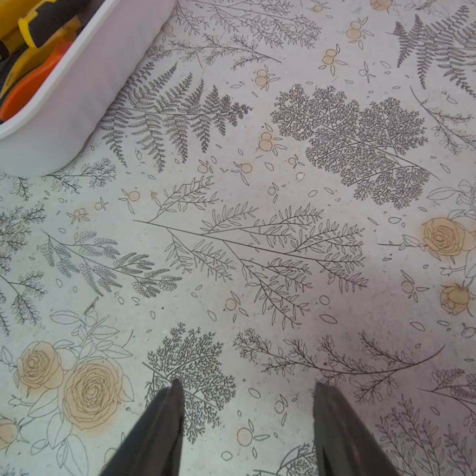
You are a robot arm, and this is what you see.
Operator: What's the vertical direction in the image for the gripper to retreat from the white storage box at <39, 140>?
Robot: down
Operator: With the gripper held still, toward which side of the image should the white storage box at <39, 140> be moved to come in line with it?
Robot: right
